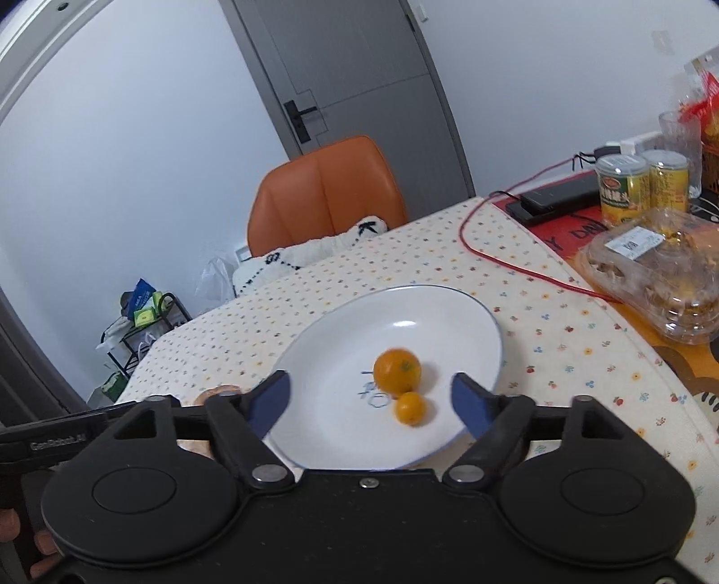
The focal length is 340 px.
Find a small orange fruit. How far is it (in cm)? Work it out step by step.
Location: (398, 369)
Opposite edges: (374, 381), (419, 362)
Size in the image = √((419 − 374)² + (381 − 362)²) = 49 px
Actual size ≈ 3.8 cm
Distance = focal length × actual size / size in the image = 340 × 3.8 / 49 = 26.4 cm
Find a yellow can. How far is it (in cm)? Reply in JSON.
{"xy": [623, 175], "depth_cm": 28.9}
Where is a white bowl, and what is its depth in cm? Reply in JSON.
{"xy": [338, 422], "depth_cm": 26.9}
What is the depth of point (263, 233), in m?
0.896
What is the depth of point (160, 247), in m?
1.668
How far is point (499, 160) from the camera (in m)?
1.329
